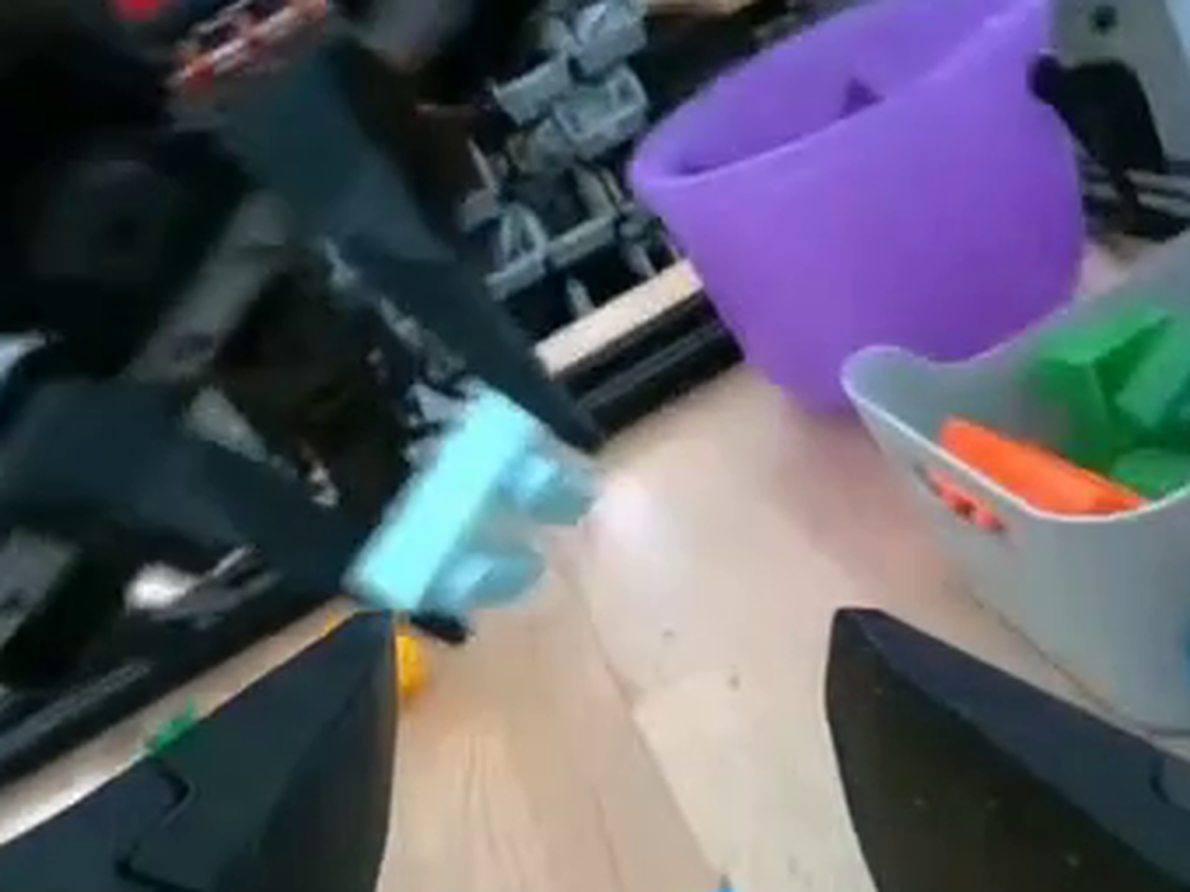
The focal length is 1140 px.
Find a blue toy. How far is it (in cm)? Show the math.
Pixel: (449, 561)
Edges: (416, 611), (545, 432)
Size in pixels = sqrt((545 - 416)**2 + (611 - 432)**2) = 221 px
Physical size ~ 3.2 cm
Distance from the camera = focal length * physical size / size in pixels = 1140 * 3.2 / 221 = 16.5 cm
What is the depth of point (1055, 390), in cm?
35.6
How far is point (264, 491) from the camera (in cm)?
18.4
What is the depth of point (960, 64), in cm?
39.9
